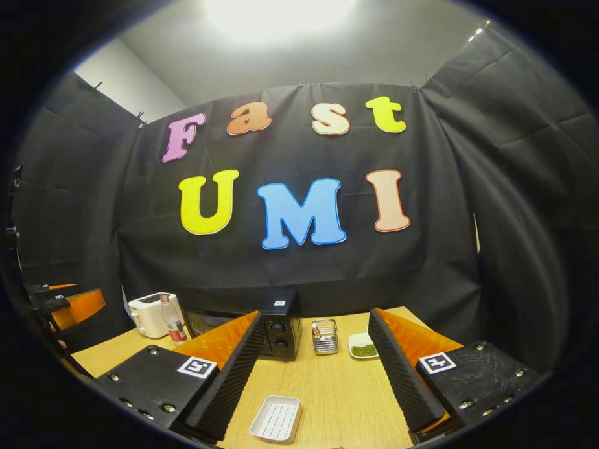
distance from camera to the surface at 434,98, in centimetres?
78.2cm
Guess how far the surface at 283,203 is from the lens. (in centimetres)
85.1cm
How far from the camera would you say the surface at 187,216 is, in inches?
34.9in
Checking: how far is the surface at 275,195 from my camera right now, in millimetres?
859mm
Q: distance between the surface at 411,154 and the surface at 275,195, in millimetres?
666mm
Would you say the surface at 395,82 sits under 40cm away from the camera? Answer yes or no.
No
